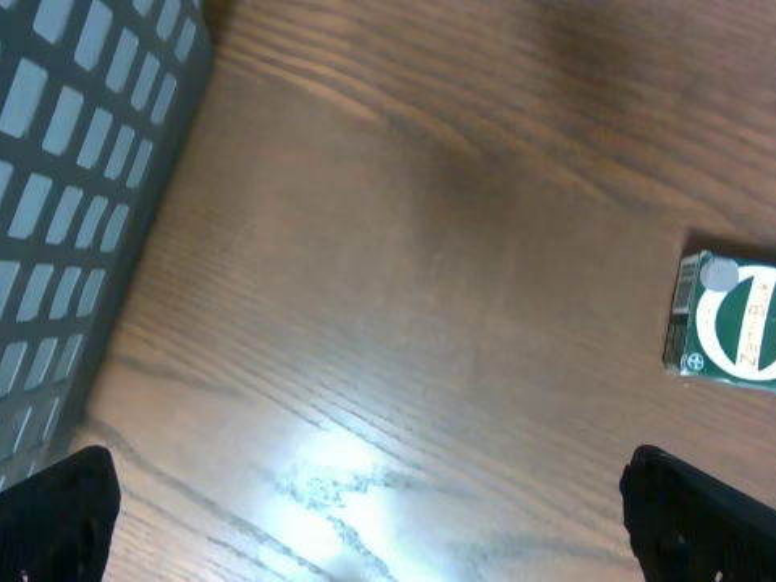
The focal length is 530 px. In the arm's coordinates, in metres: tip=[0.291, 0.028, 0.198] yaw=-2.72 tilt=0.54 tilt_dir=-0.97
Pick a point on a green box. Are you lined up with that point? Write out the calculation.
Green box: at (750, 304)
Where the gripper would land: (400, 380)
Gap right in the image: about 0.174 m
Gap up in the image: about 0.043 m
Image right, in the arm's axes = (cos(yaw), sin(yaw)) = (cos(-2.72), sin(-2.72)) = (-0.912, -0.409)
Image up, in the arm's axes = (-sin(yaw), cos(yaw)) = (0.409, -0.912)
Move = gap right * image right + gap up * image up = 0.174 * (-0.912, -0.409) + 0.043 * (0.409, -0.912) = (-0.141, -0.110) m
Target = tip + move = (0.291, 0.028) + (-0.141, -0.110) = (0.150, -0.082) m
Distance to move = sqrt((-0.141)^2 + (-0.110)^2) = 0.179 m
Lined up (within 0.02 m)? 0.179 >= 0.02, so no
